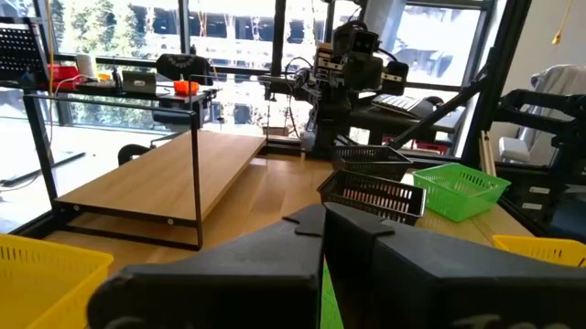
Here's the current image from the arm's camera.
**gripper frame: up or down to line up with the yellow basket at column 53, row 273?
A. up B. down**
B

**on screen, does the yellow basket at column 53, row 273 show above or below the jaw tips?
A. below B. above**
A

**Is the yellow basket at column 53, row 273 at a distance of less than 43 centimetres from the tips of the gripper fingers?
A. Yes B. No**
A

